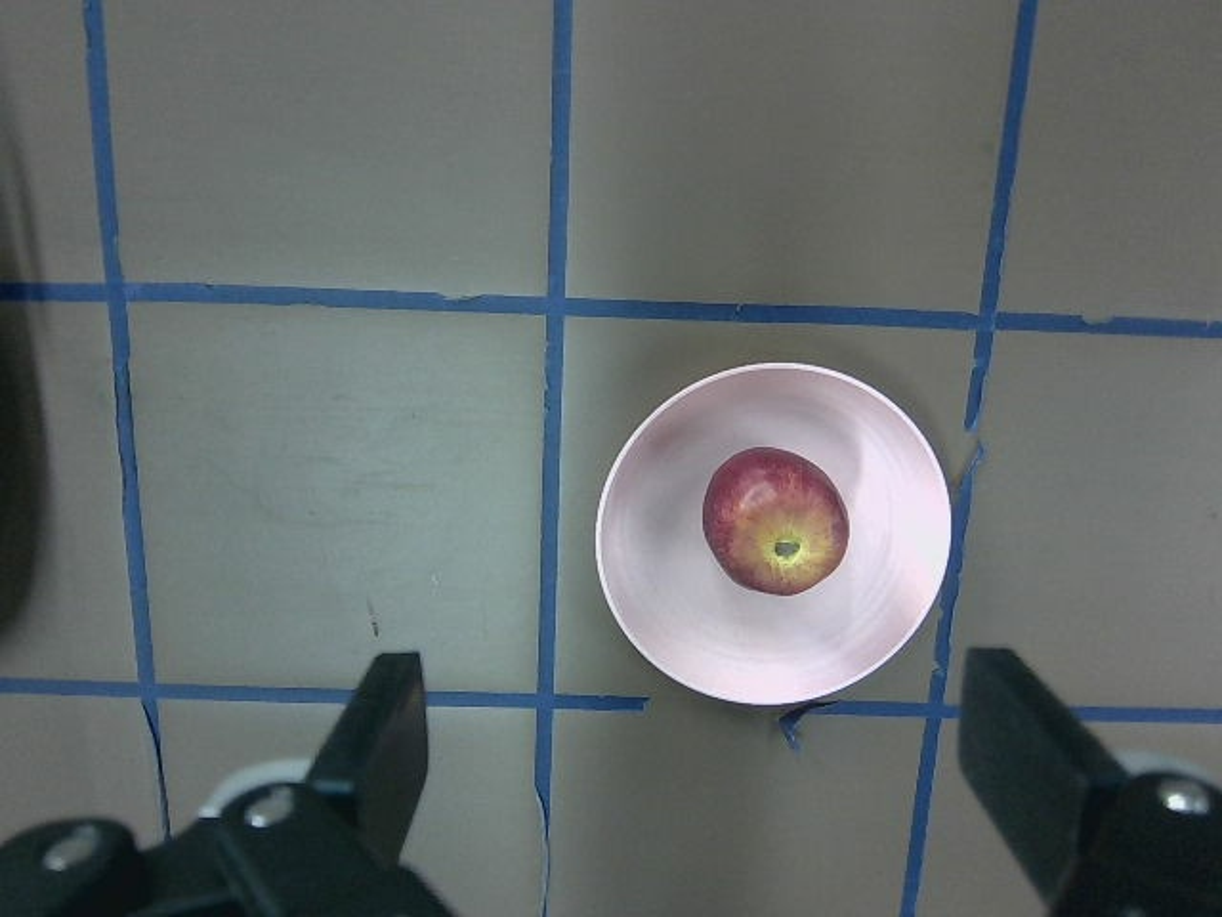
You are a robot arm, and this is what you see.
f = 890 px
Of the bowl at pixel <739, 644> and the apple, which object has the smaller physical size?
=> The apple
What camera-frame translation would place the bowl at pixel <739, 644> exactly where the apple at pixel <774, 511> is (left/right, up/down, forward/back)?
=> 6 millimetres to the right, then 83 millimetres up, then 85 millimetres back
